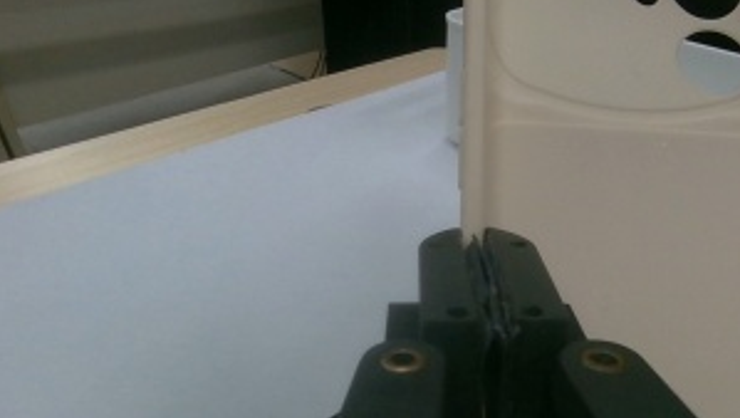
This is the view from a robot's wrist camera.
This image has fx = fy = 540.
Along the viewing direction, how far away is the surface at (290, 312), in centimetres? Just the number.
26.8
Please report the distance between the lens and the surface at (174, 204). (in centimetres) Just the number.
34.4
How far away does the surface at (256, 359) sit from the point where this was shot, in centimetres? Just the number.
24.3
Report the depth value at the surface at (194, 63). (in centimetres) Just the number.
159.6
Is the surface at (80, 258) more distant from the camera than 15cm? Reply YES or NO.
YES.
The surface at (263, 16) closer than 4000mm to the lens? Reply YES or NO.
YES.
